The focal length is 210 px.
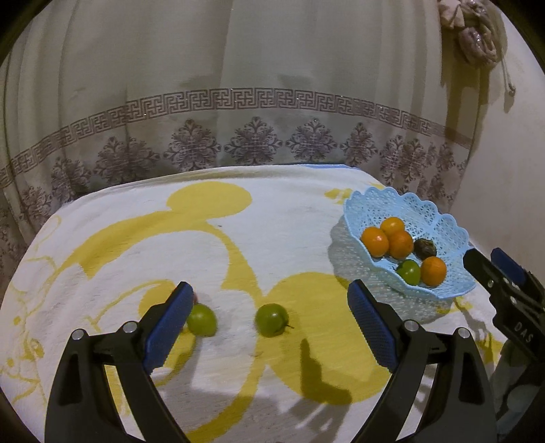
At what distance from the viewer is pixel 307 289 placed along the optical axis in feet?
0.725

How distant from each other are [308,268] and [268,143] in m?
0.363

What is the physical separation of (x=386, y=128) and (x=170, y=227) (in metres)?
0.579

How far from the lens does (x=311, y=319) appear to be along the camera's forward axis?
0.632ft

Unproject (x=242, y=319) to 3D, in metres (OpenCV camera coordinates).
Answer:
(-0.027, 0.094, 0.191)

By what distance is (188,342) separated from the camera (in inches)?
6.47

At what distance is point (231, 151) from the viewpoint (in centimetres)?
47.8

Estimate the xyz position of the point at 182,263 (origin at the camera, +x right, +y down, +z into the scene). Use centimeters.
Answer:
(-10.8, 4.8, 24.0)

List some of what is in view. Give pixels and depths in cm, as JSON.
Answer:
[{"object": "light blue lattice basket", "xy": [443, 222], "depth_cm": 25.6}, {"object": "green fruit", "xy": [409, 272], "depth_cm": 19.6}, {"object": "patterned curtain", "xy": [255, 102], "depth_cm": 41.7}]

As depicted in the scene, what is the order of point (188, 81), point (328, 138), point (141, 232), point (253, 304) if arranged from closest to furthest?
point (253, 304) < point (141, 232) < point (188, 81) < point (328, 138)

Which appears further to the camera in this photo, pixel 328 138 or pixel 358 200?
pixel 328 138

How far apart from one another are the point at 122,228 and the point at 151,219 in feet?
0.172

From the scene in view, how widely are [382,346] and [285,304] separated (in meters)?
0.147

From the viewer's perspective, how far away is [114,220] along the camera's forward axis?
283mm

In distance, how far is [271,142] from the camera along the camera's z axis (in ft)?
1.635

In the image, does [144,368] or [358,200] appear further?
[358,200]

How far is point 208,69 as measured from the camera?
34.4 cm

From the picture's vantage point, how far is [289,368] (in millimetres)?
152
